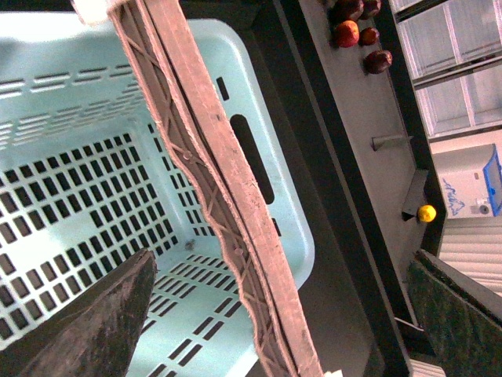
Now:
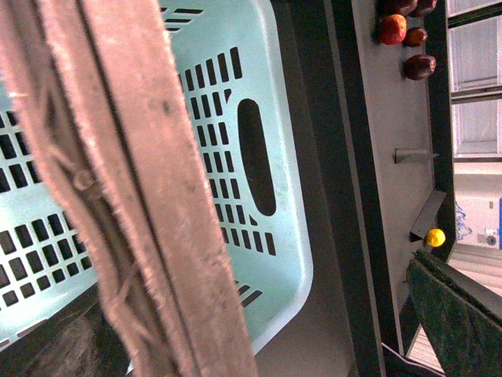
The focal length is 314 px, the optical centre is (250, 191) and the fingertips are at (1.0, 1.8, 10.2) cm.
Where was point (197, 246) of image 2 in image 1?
[242, 178]
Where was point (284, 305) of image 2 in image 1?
[296, 271]
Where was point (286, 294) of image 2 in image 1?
[296, 263]
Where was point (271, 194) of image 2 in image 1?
[269, 185]
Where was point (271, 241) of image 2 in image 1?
[276, 224]
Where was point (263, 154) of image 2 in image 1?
[256, 155]
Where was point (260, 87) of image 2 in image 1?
[244, 103]
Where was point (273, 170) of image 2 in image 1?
[266, 165]
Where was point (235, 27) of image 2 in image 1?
[217, 61]
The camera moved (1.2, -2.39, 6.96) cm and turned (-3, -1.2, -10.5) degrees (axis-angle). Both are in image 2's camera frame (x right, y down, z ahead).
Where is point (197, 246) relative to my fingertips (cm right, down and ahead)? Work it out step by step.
Same point in image 1: (242, 178)
Lens distortion: small
Without the rotation = (242, 178) rotated by (3, 1.2, 10.5) degrees = (253, 161)
Parallax in y = 161 − 246 = -85 px
Pixels from centre = 161 − 191 = -30 px
Depth = (focal length × move down − pixels from centre × move ahead) ÷ parallax = (314 × (-2.39) − (-30) × 6.96) ÷ (-85) = (-750.46 − (-208.8)) ÷ (-85) = -541.66 ÷ (-85) = 6.4 cm
Right of the camera = (x − centre x) × depth ÷ focal length = (197 − 250) × 6.4 ÷ 314 = -1.1 cm
Down from the camera = (y − centre y) × depth ÷ focal length = (246 − 191) × 6.4 ÷ 314 = 1.1 cm
Offset = (right, down, depth) − fingertips = (-1.1, 1.1, 6.4) − (1.0, 1.8, 10.2) = (-2.1, -0.7, -3.8) cm
If I closed now, would that point be between the fingertips? no
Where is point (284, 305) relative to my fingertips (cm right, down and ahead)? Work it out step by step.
Same point in image 1: (296, 271)
Lens distortion: small
Without the rotation = (296, 271) rotated by (3, 1.2, 10.5) degrees = (288, 262)
Parallax in y = 262 − 305 = -43 px
Pixels from centre = 262 − 191 = 71 px
Depth = (focal length × move down − pixels from centre × move ahead) ÷ parallax = (314 × (-2.39) − 71 × 6.96) ÷ (-43) = (-750.46 − 494.16) ÷ (-43) = -1244.62 ÷ (-43) = 28.9 cm
Right of the camera = (x − centre x) × depth ÷ focal length = (284 − 250) × 28.9 ÷ 314 = 3.1 cm
Down from the camera = (y − centre y) × depth ÷ focal length = (305 − 191) × 28.9 ÷ 314 = 10.5 cm
Offset = (right, down, depth) − fingertips = (3.1, 10.5, 28.9) − (1.0, 1.8, 10.2) = (2.1, 8.7, 18.7) cm
If I closed now, would that point be between the fingertips? no
